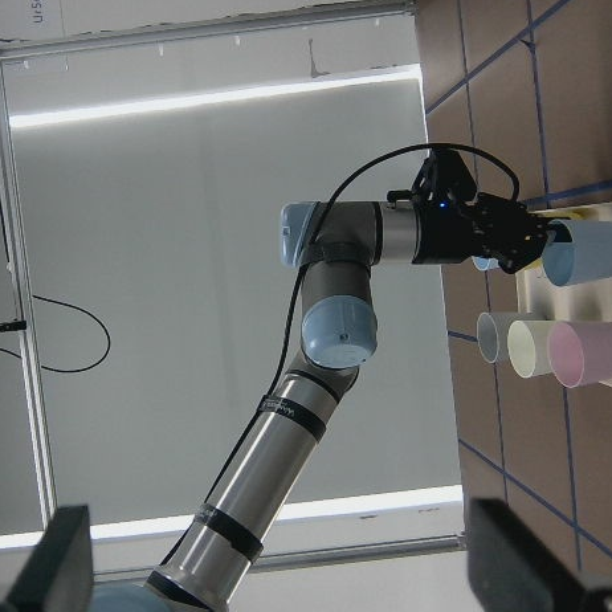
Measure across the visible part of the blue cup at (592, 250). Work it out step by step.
Actual span ≈ 6.4 cm
Edge pixels: (592, 221), (592, 280)
Span in the image = 280 − 221 = 59 px
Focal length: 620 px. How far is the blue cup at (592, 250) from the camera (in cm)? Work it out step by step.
Depth = focal length × actual span / span in the image = 620 × 6.4 / 59 = 67.3 cm
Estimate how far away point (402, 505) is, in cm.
174.7
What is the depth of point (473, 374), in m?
1.217
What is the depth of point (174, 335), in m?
1.805
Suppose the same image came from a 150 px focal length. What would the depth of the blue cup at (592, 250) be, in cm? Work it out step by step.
Depth = focal length × actual span / span in the image = 150 × 6.4 / 59 = 16.3 cm
